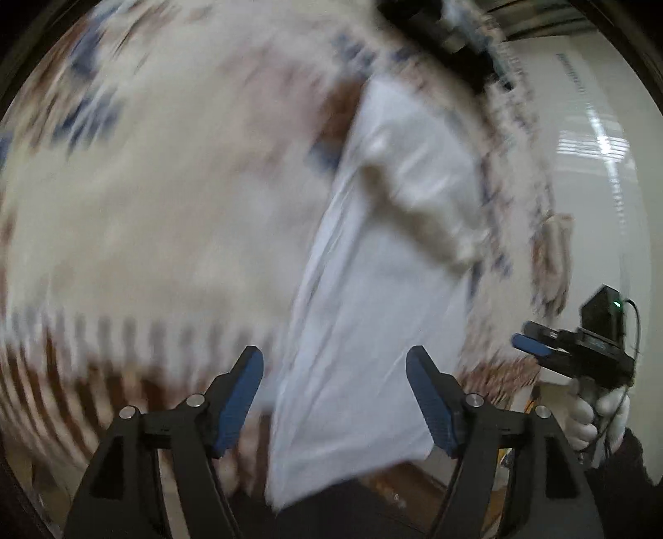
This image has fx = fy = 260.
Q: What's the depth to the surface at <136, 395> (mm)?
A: Around 130 millimetres.
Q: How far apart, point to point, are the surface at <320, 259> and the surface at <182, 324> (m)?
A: About 0.118 metres, straight-line.
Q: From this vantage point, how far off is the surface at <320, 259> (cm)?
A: About 20.2 centimetres from the camera.
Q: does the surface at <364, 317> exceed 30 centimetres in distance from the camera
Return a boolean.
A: false
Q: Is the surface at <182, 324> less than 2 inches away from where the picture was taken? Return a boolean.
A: false
